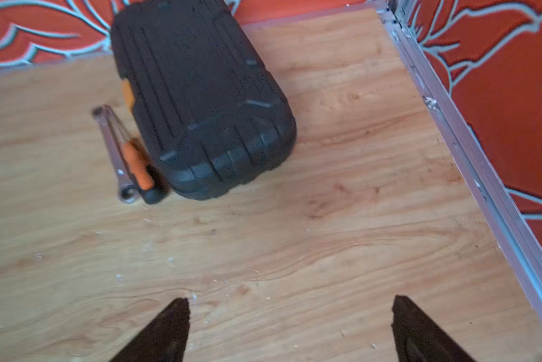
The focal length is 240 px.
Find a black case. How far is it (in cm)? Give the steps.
Position in the image: (197, 92)
Opposite edges: (135, 120), (259, 58)
Apparent size = sqrt((259 - 135)**2 + (120 - 58)**2) = 139 px
True size ~ 13.1 cm
Depth = focal length * true size / apparent size = 240 * 13.1 / 139 = 22.6 cm
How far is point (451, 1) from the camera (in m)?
0.32
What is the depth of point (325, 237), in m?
0.25
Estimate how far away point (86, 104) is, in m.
0.31
